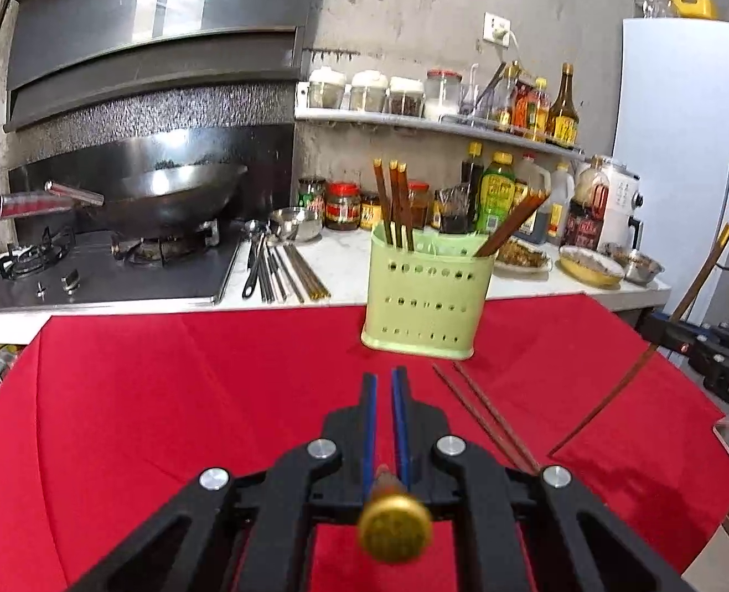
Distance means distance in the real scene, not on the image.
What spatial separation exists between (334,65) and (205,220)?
486 mm

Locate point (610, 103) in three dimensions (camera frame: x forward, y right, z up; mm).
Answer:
(844, 874, 704)

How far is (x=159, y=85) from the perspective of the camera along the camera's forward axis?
58.4 centimetres

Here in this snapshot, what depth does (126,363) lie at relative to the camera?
33.2 centimetres

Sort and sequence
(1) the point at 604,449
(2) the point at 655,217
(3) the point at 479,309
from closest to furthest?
(1) the point at 604,449, (3) the point at 479,309, (2) the point at 655,217

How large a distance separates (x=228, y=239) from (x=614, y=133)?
1320 millimetres

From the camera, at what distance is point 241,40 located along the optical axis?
58.7cm

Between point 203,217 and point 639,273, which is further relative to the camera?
point 639,273

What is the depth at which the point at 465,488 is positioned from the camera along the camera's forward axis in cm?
6.3

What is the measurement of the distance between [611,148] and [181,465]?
4.753 ft

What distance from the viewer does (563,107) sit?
0.733 metres

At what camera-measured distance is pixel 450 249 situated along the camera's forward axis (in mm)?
428

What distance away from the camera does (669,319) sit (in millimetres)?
159

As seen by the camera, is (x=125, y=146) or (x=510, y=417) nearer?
(x=510, y=417)

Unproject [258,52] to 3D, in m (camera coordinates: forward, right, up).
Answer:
(0.613, -0.252, 0.561)

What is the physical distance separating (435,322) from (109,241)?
30.53 inches

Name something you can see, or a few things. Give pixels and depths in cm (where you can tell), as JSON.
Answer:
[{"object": "wok", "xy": [171, 199], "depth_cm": 46.1}, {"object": "white counter", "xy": [337, 265], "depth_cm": 64.3}, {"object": "green perforated utensil holder", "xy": [429, 296], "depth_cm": 37.5}, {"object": "fridge", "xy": [686, 149]}]

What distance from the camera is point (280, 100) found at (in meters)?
0.710
